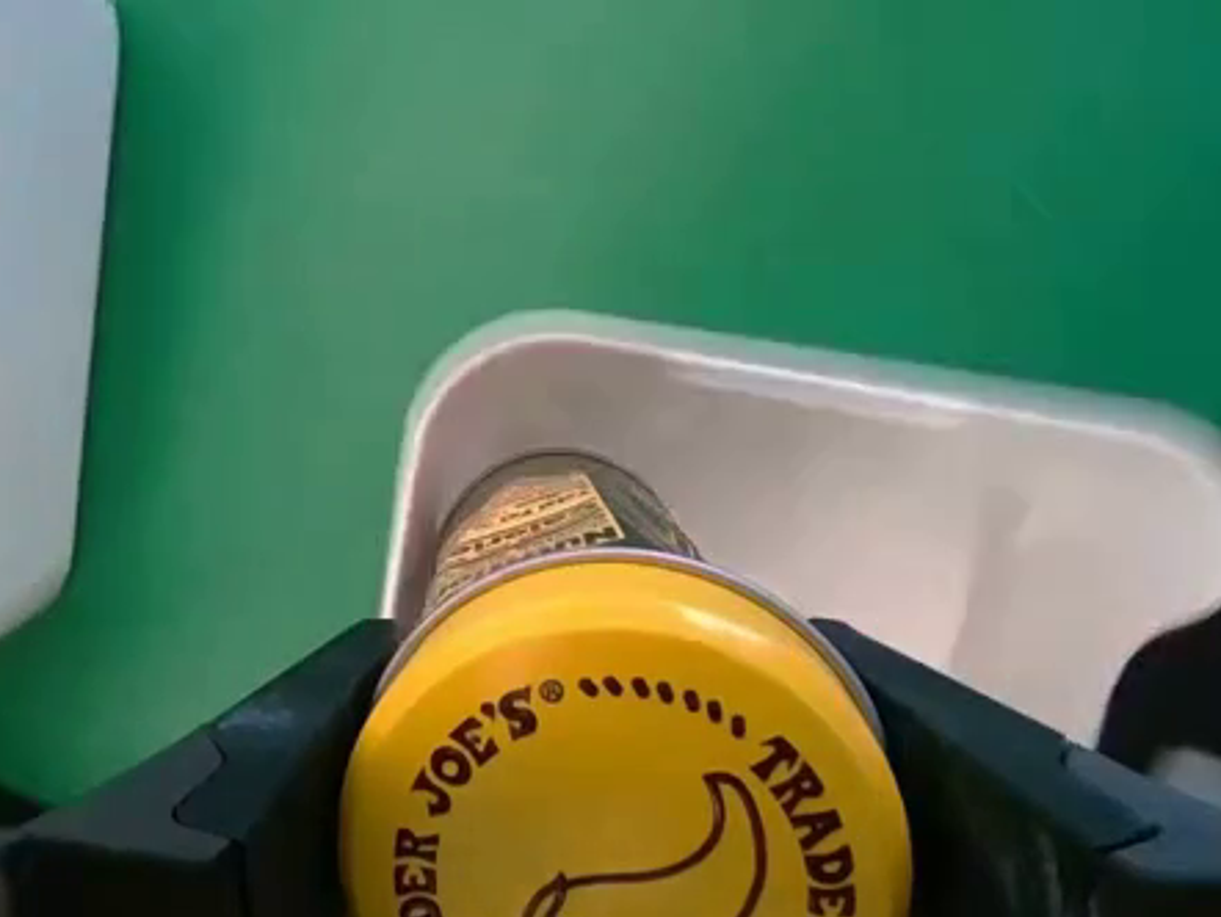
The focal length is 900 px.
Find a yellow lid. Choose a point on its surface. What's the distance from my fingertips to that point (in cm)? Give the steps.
Where the fingertips would meet: pixel (572, 662), depth ≈ 11.0 cm
Yellow lid: pixel (625, 832), depth ≈ 7.1 cm
Ahead = object depth − fingertip depth = 7.1 − 11.0 = -3.9 cm
Right of the fingertips ≈ 0.1 cm
Down from the fingertips ≈ 0.7 cm
Distance = √(ahead² + right² + down²) = √((-3.9)² + 0.1² + 0.7²) = 4.0 cm
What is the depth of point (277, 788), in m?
0.065
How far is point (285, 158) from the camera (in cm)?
22.9
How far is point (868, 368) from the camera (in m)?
0.220
